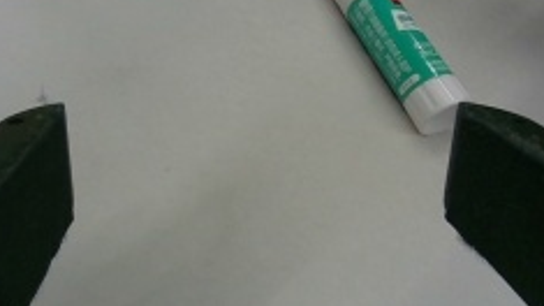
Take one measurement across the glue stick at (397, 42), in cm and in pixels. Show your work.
True size: about 2.4 cm
Edge pixels: (372, 59), (418, 28)
Apparent size = sqrt((418 - 372)^2 + (59 - 28)^2) = 55 px
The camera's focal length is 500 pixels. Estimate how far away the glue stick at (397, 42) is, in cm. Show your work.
Distance = focal length * true size / apparent size = 500 * 2.4 / 55 = 21.8 cm
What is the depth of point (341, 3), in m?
0.254
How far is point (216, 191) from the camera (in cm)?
18.1
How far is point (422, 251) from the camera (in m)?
0.186
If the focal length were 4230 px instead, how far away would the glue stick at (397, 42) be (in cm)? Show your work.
Distance = focal length * true size / apparent size = 4230 * 2.4 / 55 = 184.6 cm
